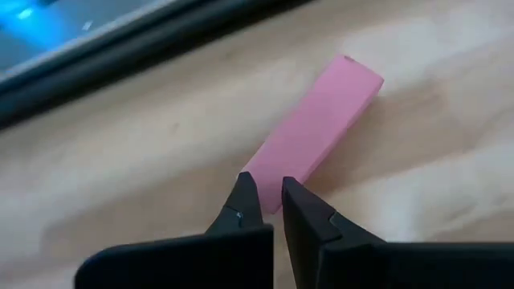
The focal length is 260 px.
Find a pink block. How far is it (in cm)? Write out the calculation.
Position in the image: (313, 132)
Edges: (290, 116), (330, 151)
Apparent size = sqrt((330 - 290)^2 + (151 - 116)^2) = 53 px
Real size: about 2.2 cm
Depth = focal length * real size / apparent size = 260 * 2.2 / 53 = 10.8 cm
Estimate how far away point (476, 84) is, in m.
0.106
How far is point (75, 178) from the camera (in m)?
0.134
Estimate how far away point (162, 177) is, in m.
0.125
